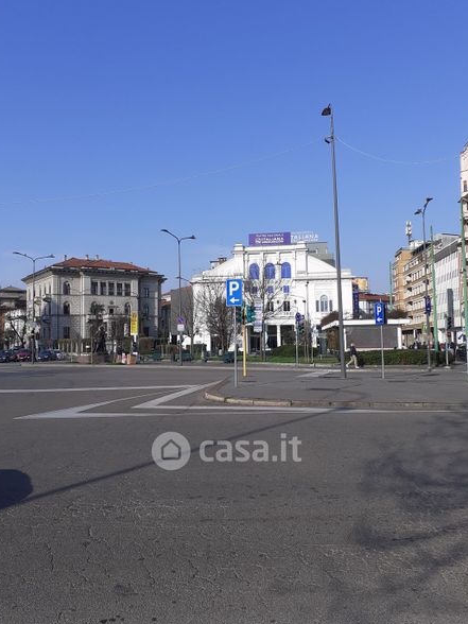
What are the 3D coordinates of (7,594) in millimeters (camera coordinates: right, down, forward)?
(-1547, 1937, 4310)

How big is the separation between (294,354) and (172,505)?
55.1m

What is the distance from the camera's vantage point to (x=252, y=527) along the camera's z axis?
18.9 ft

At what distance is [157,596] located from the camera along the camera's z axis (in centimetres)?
426

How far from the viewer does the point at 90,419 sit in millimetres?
13812

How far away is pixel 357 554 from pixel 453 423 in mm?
8415

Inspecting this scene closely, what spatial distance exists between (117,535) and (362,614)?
7.90 ft

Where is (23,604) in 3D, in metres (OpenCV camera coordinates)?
(-1.39, 1.93, 4.16)

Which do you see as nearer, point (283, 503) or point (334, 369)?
point (283, 503)

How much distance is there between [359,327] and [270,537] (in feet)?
161

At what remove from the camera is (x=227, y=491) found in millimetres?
7071

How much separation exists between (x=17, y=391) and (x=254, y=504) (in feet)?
60.2

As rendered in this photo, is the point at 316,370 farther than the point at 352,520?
Yes

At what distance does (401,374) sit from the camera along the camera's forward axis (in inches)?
1327

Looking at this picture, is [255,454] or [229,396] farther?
[229,396]

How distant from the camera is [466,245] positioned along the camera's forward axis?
73765mm

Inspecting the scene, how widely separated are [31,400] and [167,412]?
5772 mm

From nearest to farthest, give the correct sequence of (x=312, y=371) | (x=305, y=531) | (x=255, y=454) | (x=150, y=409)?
1. (x=305, y=531)
2. (x=255, y=454)
3. (x=150, y=409)
4. (x=312, y=371)

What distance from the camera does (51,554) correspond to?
5081 millimetres

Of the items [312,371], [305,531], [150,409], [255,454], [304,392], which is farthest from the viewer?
[312,371]

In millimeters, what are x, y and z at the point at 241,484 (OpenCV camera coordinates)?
(87, 2036, 7452)

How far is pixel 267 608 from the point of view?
4085mm

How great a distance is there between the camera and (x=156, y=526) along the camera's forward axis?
5774 mm
